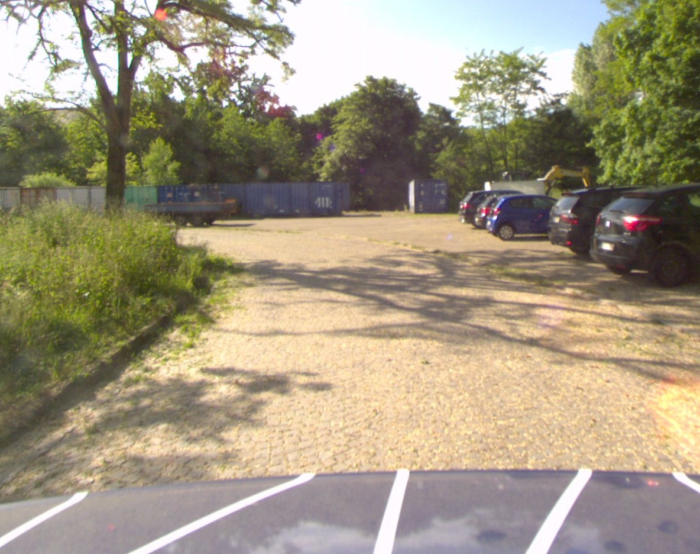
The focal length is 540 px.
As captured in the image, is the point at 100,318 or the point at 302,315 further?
the point at 302,315

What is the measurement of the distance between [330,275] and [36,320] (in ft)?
21.9

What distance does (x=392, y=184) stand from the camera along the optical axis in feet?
183

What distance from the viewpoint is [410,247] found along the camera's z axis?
56.0ft

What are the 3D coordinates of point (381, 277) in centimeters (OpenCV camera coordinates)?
(70, 0, 1130)

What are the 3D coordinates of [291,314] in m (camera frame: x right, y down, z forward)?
(-0.81, 0.52, 8.30)

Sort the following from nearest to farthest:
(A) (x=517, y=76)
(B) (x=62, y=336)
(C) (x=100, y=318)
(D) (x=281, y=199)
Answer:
(B) (x=62, y=336), (C) (x=100, y=318), (D) (x=281, y=199), (A) (x=517, y=76)

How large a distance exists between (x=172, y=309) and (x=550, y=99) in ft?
164

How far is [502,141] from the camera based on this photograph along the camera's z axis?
50.9 meters

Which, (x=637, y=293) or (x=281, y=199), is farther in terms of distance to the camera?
(x=281, y=199)

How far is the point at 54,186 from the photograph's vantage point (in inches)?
1831

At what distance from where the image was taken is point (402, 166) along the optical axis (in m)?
54.2

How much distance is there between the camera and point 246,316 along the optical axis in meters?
8.34

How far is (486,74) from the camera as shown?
50273 mm

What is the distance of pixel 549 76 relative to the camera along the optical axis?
48759 mm

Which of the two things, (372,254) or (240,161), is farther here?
(240,161)

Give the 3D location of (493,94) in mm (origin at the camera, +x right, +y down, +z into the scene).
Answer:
(14196, -17730, 49793)

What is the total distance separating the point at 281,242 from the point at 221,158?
1819 inches

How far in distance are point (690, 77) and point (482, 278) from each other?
24.2 m

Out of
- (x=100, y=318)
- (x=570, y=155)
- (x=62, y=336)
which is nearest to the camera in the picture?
(x=62, y=336)

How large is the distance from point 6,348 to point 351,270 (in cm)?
790

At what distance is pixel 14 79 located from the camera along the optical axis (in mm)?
15998

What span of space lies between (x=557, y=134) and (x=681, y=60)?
73.7 ft
